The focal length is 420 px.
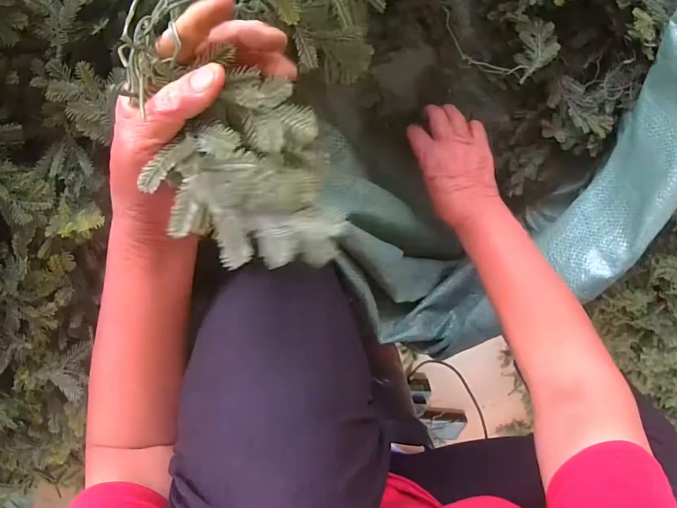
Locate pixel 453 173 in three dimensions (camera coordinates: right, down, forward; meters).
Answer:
(0.116, -0.085, 0.416)

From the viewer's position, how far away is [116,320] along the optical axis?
0.808 feet

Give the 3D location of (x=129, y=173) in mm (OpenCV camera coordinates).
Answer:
(-110, -46, 201)

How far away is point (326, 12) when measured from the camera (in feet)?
0.818

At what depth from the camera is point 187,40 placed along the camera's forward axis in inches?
6.83

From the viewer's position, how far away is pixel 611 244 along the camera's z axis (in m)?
0.366

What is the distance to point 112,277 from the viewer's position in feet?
0.811

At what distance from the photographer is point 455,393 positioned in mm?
890

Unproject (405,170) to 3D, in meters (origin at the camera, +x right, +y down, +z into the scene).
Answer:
(0.082, -0.106, 0.518)

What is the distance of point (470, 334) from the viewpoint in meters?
0.478

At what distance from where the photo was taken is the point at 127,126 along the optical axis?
0.625ft

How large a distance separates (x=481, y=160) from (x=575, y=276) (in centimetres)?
15.7

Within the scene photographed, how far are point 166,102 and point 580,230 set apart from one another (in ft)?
1.339

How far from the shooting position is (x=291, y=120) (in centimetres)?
19.7

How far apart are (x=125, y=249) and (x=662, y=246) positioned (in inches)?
24.58

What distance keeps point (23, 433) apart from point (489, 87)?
0.671 meters
